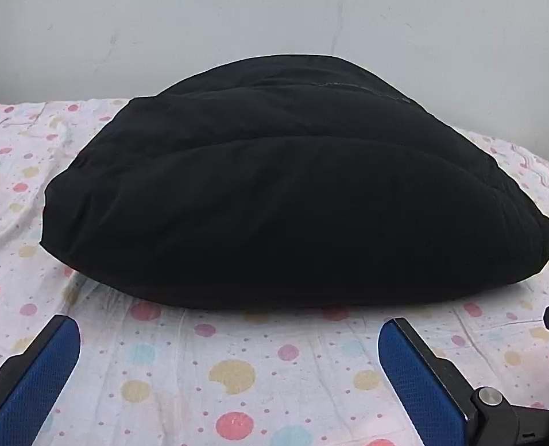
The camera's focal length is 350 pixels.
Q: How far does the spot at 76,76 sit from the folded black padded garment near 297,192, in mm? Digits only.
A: 708
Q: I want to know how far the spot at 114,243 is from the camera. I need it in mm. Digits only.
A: 201
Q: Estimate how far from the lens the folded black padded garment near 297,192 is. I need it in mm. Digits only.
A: 222
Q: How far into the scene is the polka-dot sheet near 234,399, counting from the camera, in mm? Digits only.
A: 202
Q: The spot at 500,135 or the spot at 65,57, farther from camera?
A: spot at 500,135
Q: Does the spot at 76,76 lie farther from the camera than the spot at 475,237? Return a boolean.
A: True
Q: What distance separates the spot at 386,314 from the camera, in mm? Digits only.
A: 286
